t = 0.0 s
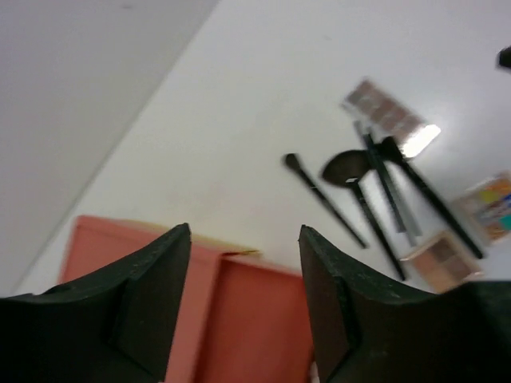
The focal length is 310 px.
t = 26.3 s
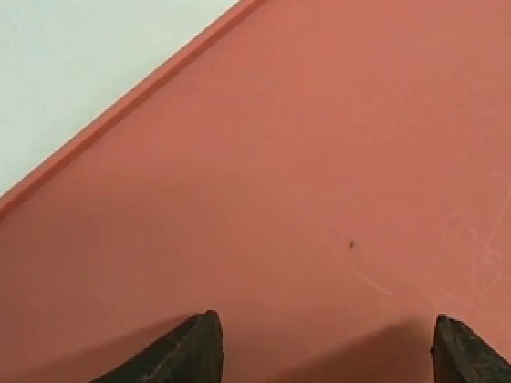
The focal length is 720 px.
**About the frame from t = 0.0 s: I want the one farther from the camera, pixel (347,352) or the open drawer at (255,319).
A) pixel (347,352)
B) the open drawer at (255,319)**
B

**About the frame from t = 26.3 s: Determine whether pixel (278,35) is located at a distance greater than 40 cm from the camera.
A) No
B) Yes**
A

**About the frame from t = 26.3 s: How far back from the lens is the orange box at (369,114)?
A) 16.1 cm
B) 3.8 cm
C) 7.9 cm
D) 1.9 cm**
A

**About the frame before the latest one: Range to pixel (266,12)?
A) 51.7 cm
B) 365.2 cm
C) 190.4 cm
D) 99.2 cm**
A

